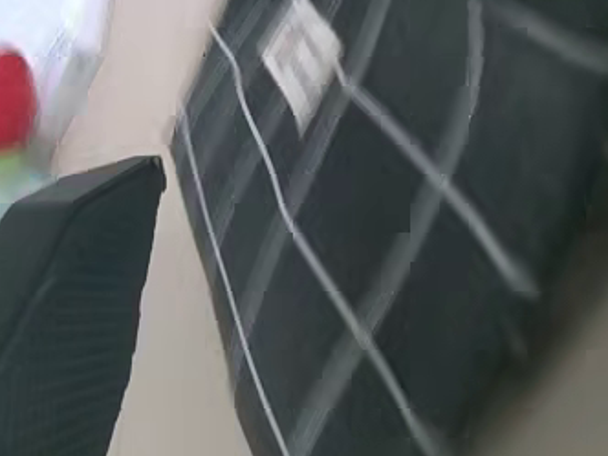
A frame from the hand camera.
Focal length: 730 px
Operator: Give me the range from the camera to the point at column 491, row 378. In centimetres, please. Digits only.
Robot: 11.1
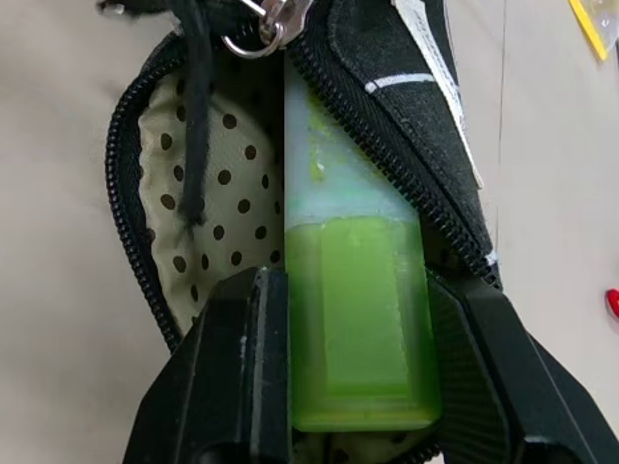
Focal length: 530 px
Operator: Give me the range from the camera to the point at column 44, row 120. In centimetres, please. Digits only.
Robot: 15.2
